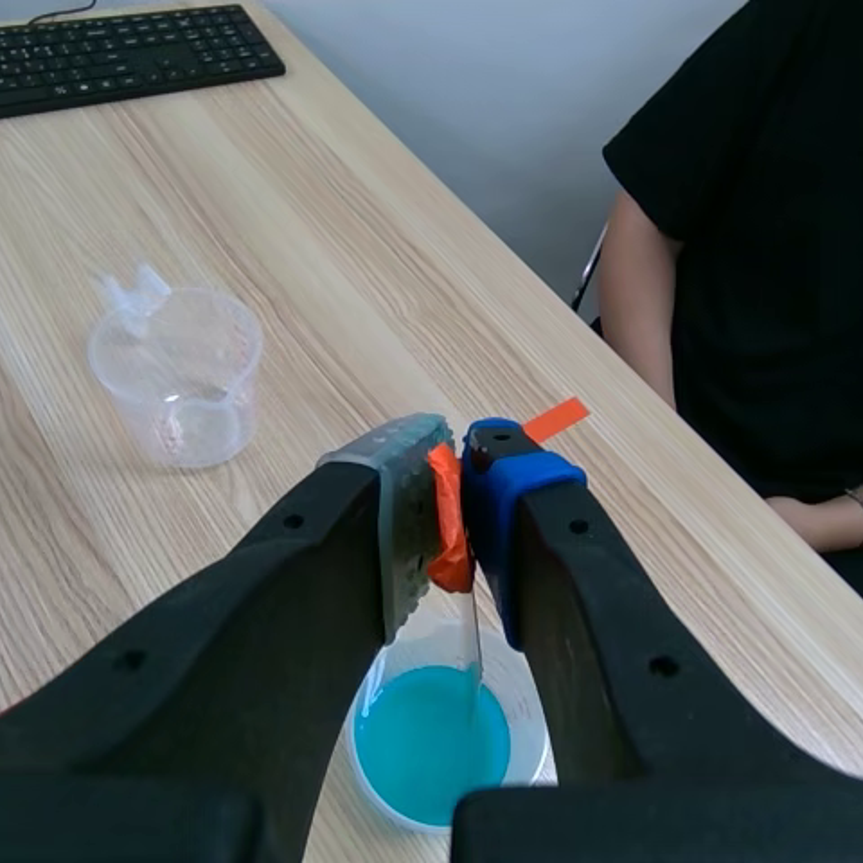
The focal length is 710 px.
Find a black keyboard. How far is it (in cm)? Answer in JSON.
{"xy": [0, 72], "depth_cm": 61.7}
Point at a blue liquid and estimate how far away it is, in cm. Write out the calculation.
Position in the image: (432, 738)
Endpoints: (374, 789), (492, 695)
Span in the image = sqrt((492 - 374)^2 + (789 - 695)^2) = 151 px
Actual span ≈ 7.6 cm
Depth = focal length * actual span / span in the image = 710 * 7.6 / 151 = 35.7 cm
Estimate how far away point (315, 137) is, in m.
0.677
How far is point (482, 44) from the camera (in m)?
0.827
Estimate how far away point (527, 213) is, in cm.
101.4
